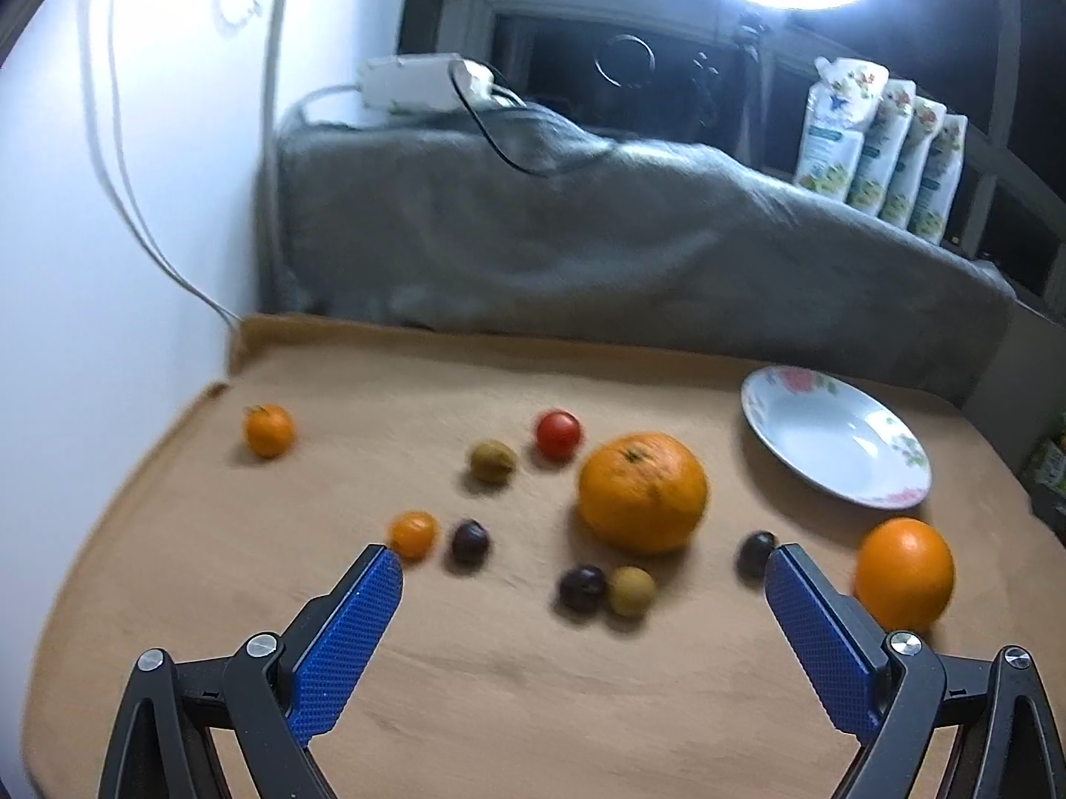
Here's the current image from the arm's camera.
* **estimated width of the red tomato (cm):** 3
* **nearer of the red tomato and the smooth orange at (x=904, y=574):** smooth orange
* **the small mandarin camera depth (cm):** 25
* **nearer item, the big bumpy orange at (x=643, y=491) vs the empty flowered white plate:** big bumpy orange
